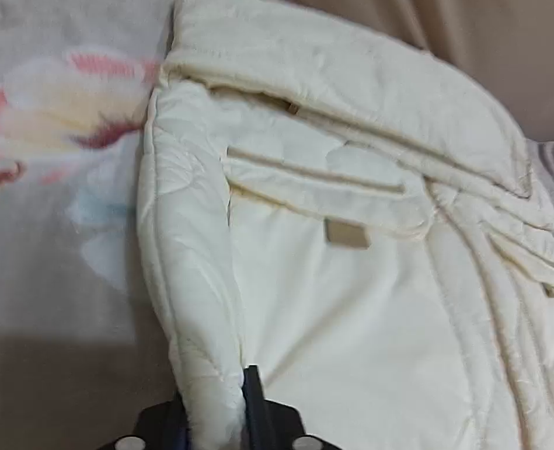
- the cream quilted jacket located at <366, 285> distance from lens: 7.4 inches.
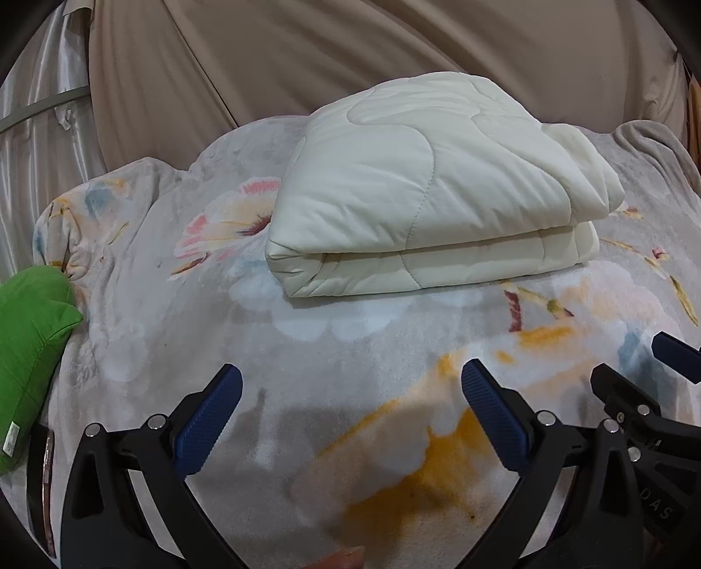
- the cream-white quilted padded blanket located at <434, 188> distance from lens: 5.3 inches.
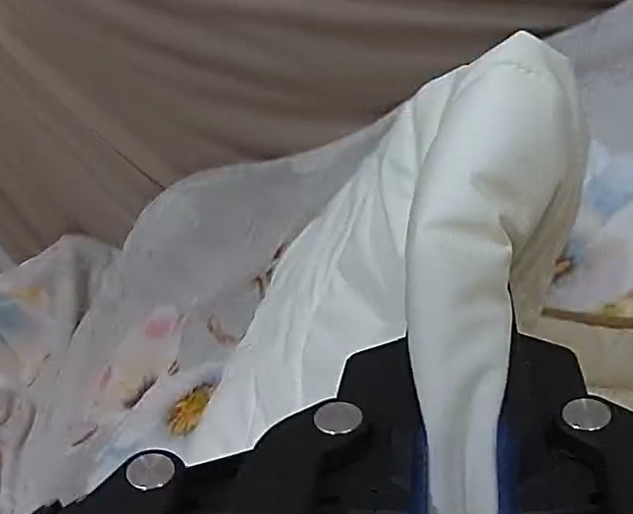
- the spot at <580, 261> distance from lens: 12.7 inches.
